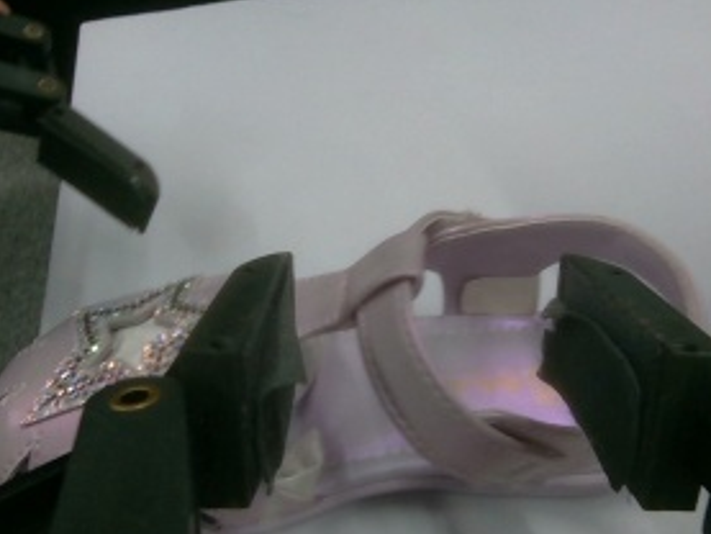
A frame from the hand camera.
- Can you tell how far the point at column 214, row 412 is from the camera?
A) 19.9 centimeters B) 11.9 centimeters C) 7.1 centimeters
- C)
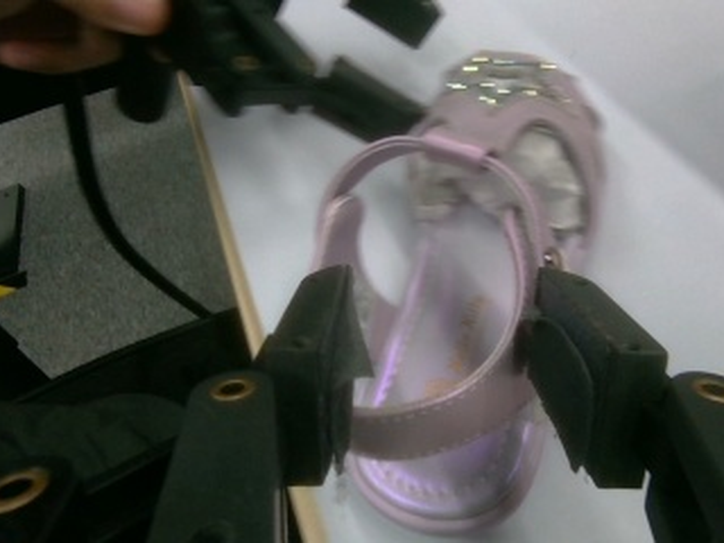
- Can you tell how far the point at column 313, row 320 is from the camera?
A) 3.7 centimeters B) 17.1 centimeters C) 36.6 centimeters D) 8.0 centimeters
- D)
